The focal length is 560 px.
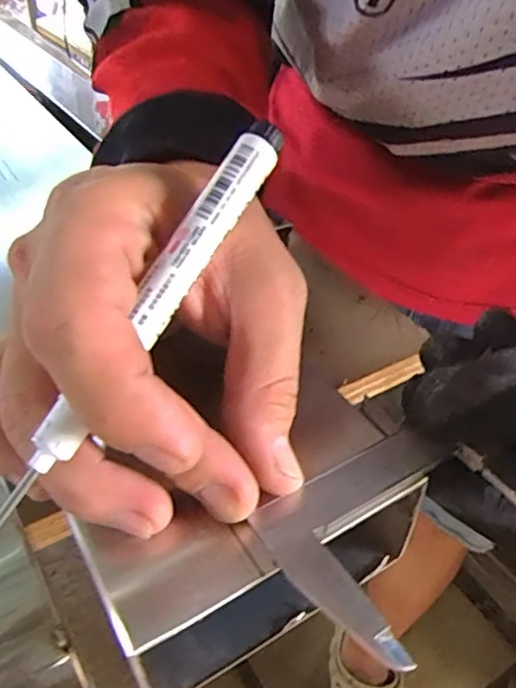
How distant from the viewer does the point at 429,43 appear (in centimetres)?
24.8

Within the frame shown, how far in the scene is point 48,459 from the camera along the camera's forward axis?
5.09 inches

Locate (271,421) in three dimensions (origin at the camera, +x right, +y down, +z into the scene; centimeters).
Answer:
(0.4, 2.2, 15.8)

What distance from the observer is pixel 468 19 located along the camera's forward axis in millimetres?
229

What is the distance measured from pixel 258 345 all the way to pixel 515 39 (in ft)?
0.55

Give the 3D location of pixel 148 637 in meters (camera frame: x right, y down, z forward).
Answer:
(-0.027, 0.073, 0.134)

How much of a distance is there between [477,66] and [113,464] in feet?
0.72

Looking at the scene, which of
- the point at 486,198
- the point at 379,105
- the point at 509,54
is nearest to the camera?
the point at 509,54

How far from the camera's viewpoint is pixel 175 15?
0.24 m

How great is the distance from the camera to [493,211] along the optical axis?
36.9cm

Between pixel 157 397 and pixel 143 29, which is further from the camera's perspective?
pixel 143 29

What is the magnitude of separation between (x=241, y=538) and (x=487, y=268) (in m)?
0.30

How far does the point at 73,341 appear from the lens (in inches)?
4.53

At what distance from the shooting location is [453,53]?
0.24m

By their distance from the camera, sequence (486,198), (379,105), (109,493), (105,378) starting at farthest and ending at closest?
(486,198) → (379,105) → (109,493) → (105,378)

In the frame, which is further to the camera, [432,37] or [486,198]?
[486,198]

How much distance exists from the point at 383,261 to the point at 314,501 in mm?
245

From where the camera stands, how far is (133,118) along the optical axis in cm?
20.4

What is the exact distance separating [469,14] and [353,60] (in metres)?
0.07

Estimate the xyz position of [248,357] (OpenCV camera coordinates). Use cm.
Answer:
(-0.3, 0.4, 16.1)

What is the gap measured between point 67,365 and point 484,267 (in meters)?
0.33

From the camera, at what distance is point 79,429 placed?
130 mm

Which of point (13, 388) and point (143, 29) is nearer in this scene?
point (13, 388)
